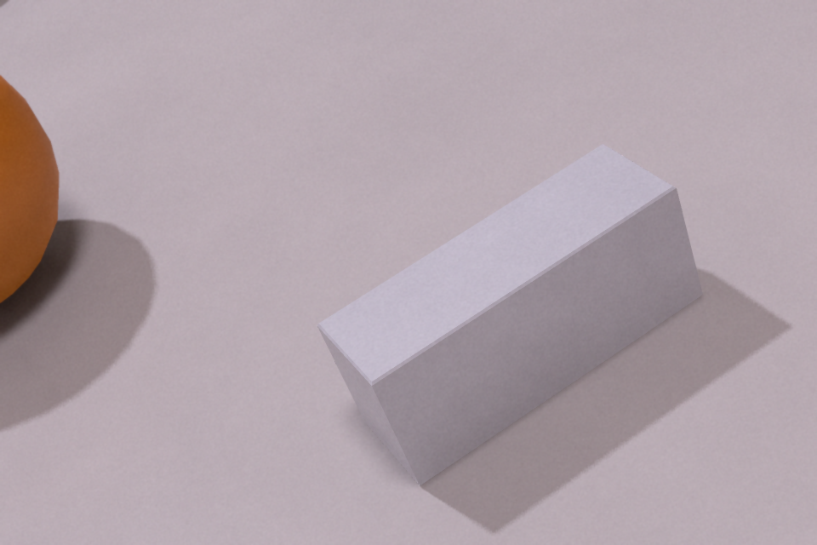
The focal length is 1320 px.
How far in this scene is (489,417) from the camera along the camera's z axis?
0.258 m

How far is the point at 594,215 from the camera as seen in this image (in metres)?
0.256

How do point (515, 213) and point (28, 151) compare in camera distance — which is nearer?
point (515, 213)

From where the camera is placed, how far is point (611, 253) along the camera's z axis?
25.5cm

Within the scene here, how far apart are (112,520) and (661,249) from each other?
0.127 metres

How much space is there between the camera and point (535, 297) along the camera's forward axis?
25.0cm

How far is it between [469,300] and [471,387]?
0.017 metres

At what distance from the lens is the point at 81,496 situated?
0.288 metres

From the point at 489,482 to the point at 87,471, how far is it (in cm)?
9.6

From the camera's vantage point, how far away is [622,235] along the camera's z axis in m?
0.254

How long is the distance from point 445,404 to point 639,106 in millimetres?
116

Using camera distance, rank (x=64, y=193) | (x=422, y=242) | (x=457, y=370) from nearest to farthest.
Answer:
(x=457, y=370) → (x=422, y=242) → (x=64, y=193)

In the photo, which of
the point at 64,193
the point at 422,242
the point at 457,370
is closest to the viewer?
the point at 457,370

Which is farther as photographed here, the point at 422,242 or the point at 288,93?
the point at 288,93

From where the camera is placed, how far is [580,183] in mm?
266

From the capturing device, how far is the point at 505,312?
0.815ft

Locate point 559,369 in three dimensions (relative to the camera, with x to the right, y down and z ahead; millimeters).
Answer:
(30, 19, 262)

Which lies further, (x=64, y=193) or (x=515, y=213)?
(x=64, y=193)

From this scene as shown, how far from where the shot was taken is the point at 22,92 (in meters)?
0.459

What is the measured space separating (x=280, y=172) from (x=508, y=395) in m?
0.129

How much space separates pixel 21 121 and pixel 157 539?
0.123 metres

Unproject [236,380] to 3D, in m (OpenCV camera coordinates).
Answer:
(-0.039, 0.025, 0.301)

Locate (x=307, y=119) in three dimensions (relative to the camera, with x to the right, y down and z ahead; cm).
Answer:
(-2.9, -4.4, 38.1)
